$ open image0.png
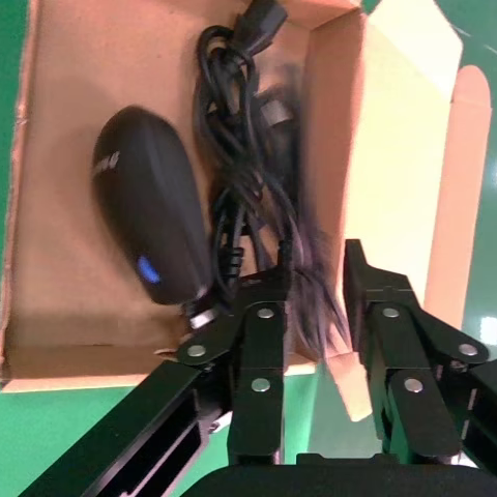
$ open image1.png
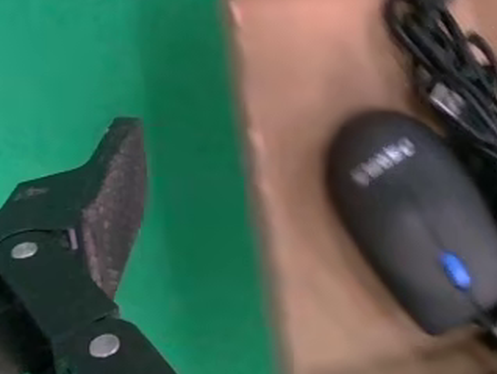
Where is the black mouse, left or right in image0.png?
left

